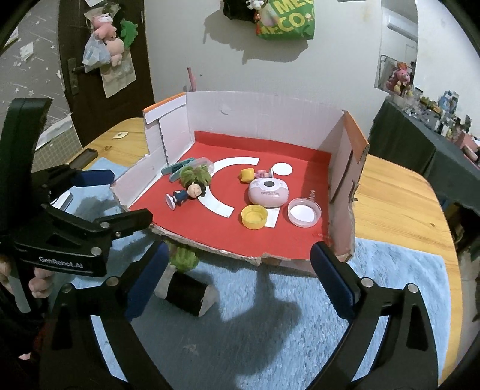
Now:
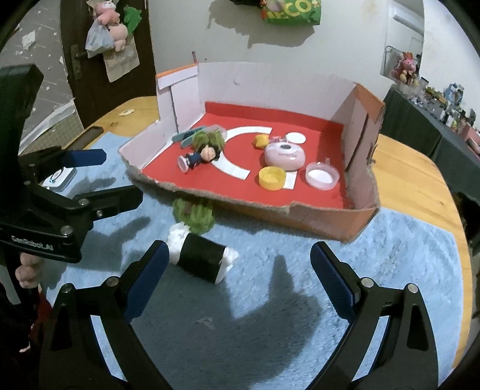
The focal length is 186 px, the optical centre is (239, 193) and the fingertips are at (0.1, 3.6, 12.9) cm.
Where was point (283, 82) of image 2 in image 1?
[270, 112]
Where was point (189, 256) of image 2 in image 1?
[175, 292]
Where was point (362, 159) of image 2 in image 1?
[345, 196]
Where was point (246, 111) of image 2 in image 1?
[234, 141]
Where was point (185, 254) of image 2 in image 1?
[172, 290]
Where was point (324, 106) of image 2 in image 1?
[312, 135]
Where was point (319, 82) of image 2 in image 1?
[308, 110]
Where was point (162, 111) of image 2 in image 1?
[150, 145]
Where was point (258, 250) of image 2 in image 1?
[238, 288]
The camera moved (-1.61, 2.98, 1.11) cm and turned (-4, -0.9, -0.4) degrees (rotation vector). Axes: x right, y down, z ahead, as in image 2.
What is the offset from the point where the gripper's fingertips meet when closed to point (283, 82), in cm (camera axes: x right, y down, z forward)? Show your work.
Match in image 1: (270, 112)
Lens distortion: too large to triangulate
Estimated depth: about 26.1 cm
Right of the camera: about 7.3 cm
Down from the camera: about -18.2 cm
From the fingertips = (right, down, depth) - fingertips = (7.3, -18.2, 26.1) - (0.1, 3.6, 12.9) = (7.2, -21.8, 13.2) cm
Would closing now pinch that exact spot? no
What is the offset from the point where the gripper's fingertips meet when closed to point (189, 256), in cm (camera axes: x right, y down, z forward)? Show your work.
Match in image 1: (175, 292)
Lens distortion: too large to triangulate
Estimated depth: about 13.6 cm
Right of the camera: about -3.9 cm
Down from the camera: about 5.0 cm
From the fingertips = (right, down, depth) - fingertips = (-3.9, 5.0, 13.6) - (0.1, 3.6, 12.9) = (-4.0, 1.4, 0.7) cm
Would closing now pinch that exact spot? maybe
